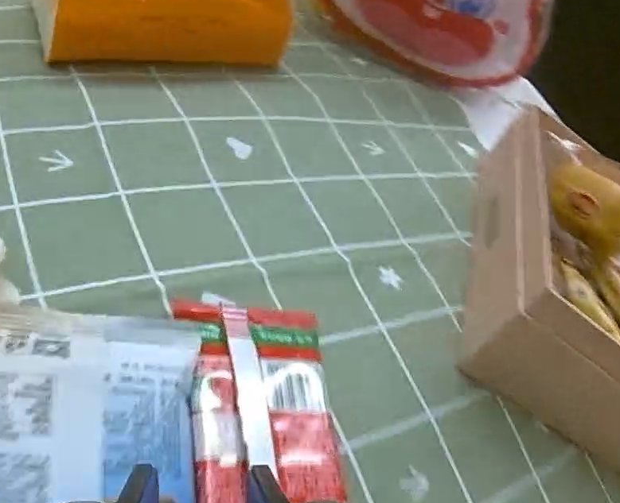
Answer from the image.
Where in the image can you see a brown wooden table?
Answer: Not in view
